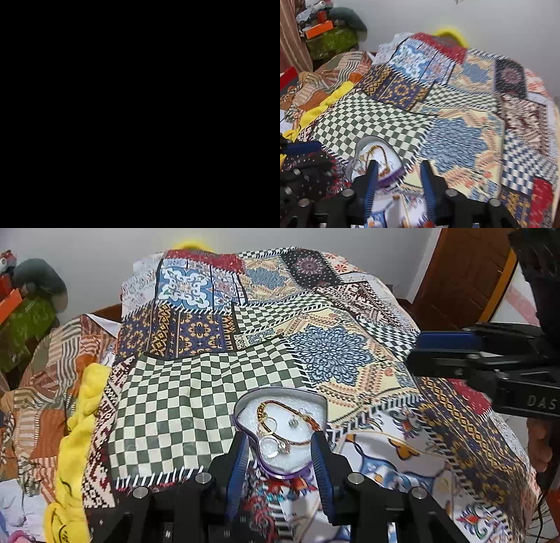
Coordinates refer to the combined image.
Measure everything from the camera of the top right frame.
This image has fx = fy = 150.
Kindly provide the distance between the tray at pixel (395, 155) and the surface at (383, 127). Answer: ~9.5cm
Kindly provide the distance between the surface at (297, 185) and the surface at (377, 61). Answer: ~52.1cm
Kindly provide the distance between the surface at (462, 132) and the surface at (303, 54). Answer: ~182.7cm
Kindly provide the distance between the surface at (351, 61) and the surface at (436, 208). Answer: ~103.6cm
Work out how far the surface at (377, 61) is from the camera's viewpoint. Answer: ~53.3cm
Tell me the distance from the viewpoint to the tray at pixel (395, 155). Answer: ~24.0cm
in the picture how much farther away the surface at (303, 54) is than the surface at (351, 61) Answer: ~31.5cm
